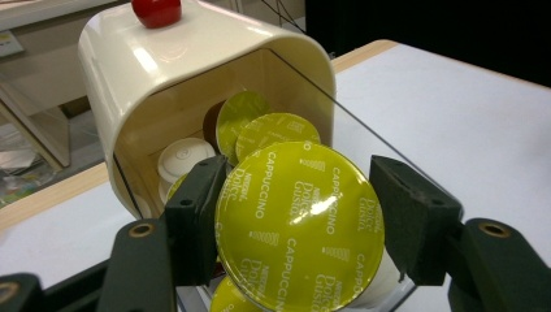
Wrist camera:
- How much is the distance from pixel [82, 16] to the cream holder seen at [195, 72]? A rough figure will do. Reply in plain English.
- It's about 59 inches.
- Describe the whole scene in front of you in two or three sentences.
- A cream container with a red ball knob on top sits open on a white table with a wooden edge, and several capsules are inside it. In front of it, a black two-fingered gripper holds a capsule with a shiny green lid printed with the word cappuccino. Part of the floor and some furniture can be seen in the background on the left.
- Identify whichever of pixel [20, 126] and pixel [203, 169] lies farther from the camera. Reply in plain English.
- Pixel [20, 126] is further away.
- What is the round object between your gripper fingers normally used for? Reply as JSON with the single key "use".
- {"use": "making a cappuccino in a capsule coffee machine"}
- Estimate the camera's range to the round coffee capsule seen at [299, 225]. A rough figure will do. Reply in plain English.
- Approximately 3 inches.
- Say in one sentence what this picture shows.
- A black gripper holds a green-topped cappuccino capsule in front of an open cream container with more capsules inside.
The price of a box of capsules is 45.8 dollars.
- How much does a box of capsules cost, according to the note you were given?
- 45.8 dollars
